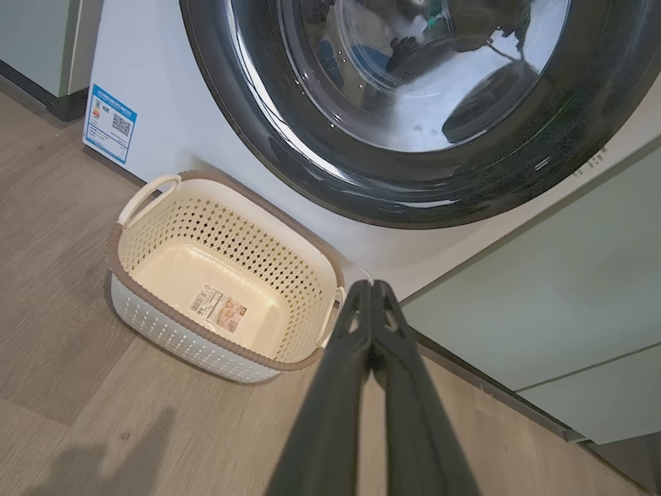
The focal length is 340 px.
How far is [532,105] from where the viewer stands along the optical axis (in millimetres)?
340

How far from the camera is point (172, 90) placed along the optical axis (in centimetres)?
45.7

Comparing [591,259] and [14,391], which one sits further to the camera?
[591,259]

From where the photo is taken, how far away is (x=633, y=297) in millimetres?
486

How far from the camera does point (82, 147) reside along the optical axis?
0.60 meters

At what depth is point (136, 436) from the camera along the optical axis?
1.413 ft

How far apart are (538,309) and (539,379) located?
26.9cm

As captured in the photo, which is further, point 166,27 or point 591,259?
point 591,259

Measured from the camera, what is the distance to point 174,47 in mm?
415

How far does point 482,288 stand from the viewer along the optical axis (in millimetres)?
553

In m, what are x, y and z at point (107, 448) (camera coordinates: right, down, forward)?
(-0.253, 0.229, 0.410)

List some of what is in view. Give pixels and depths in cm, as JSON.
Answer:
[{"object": "basket", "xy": [168, 336], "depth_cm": 44.0}, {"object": "closed washing machine door", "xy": [291, 169], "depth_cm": 45.0}, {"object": "floor", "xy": [9, 226], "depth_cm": 48.8}]

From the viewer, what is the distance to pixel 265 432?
0.51 m

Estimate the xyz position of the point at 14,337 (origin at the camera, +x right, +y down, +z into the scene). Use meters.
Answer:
(-0.369, 0.105, 0.424)

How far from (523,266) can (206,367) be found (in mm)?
484

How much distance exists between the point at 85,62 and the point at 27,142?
192 mm

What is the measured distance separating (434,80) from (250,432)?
524 millimetres

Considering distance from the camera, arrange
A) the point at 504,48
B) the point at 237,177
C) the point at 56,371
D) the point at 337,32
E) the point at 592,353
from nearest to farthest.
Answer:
the point at 504,48 → the point at 337,32 → the point at 56,371 → the point at 237,177 → the point at 592,353
